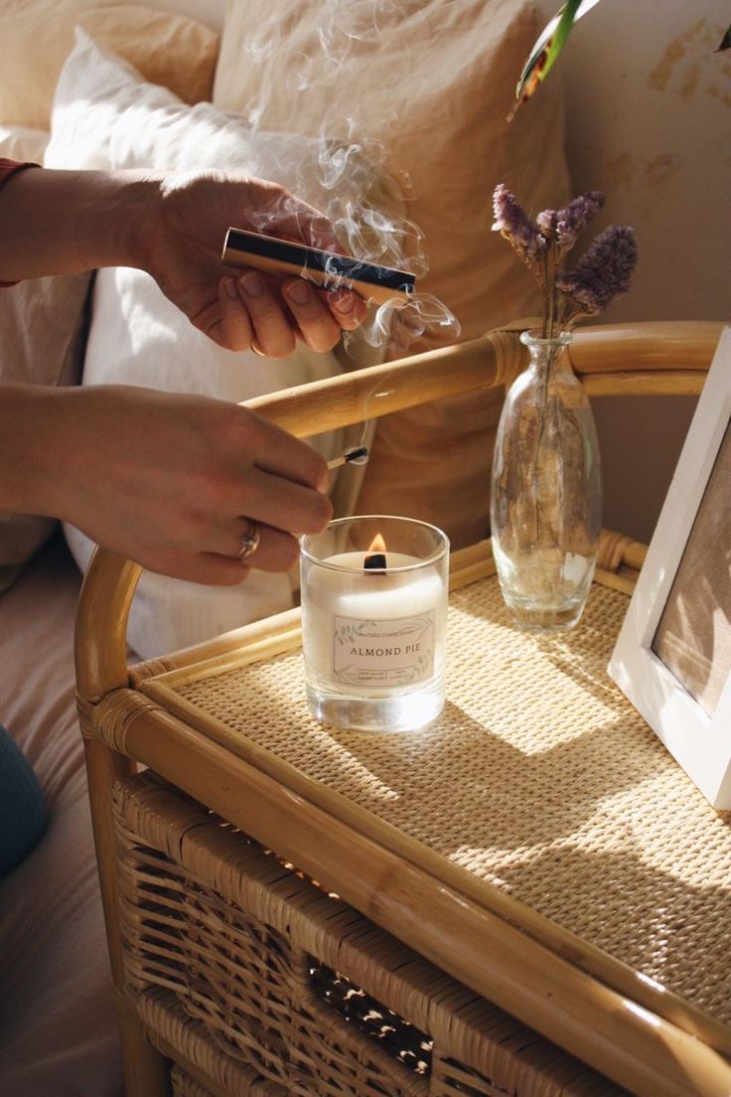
Prompt: Estimate the camera's range to the clear glass candle jar. I need it in cm. Leave out the unit.
Response: 80.7

Prompt: Quick check: how far is the white pillow at (x=154, y=323) from the clear glass candle jar at (x=374, y=622) in cm? Leave out the unit.
Response: 43.6

Prompt: Check whether the distance from the camera to the white pillow at (x=154, y=323) exceeds 200 centimeters. (yes/no)
Response: no

Prompt: Which of the spot at pixel (x=449, y=461) and the glass vase is the camera farther from?
Response: spot at pixel (x=449, y=461)

